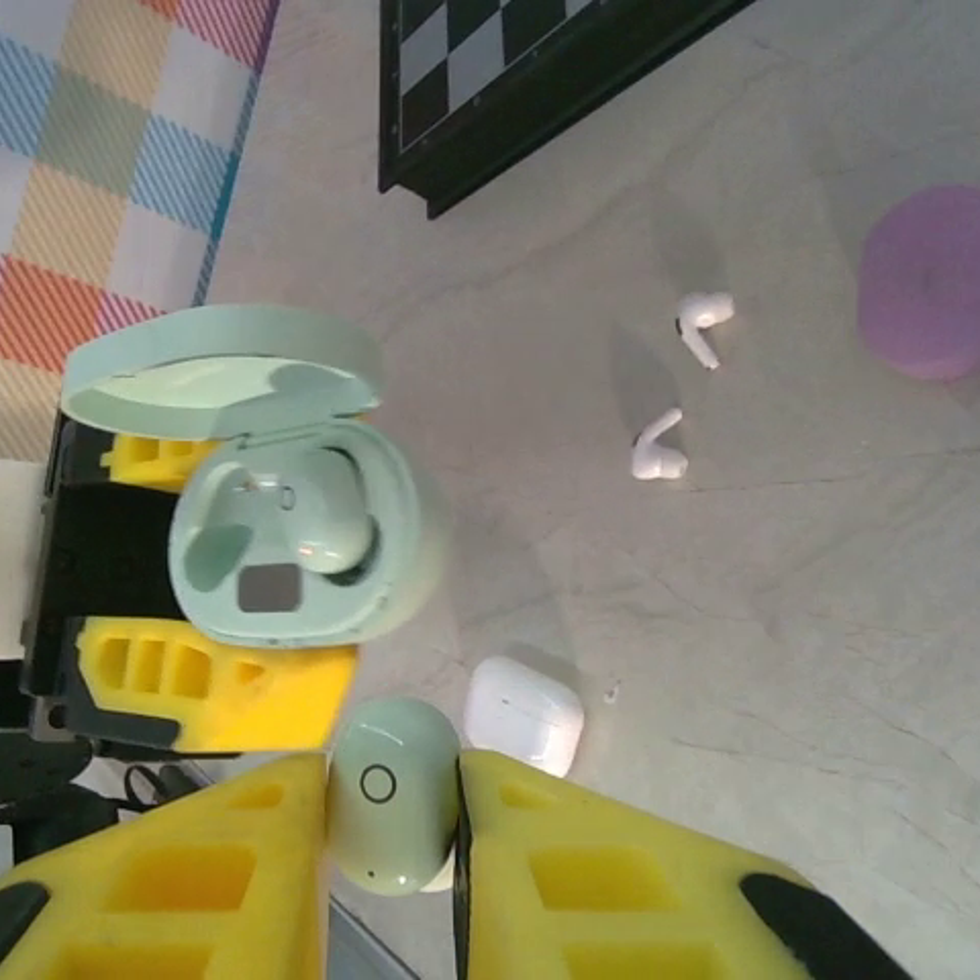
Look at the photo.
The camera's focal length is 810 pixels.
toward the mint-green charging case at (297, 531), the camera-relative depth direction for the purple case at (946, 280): closer
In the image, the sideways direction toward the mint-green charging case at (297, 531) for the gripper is left.
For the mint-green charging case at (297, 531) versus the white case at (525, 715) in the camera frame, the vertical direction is up.
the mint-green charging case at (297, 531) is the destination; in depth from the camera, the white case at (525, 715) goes closer
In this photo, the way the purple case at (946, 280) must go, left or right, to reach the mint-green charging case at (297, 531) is left.
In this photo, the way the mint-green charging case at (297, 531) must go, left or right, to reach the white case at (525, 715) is right.
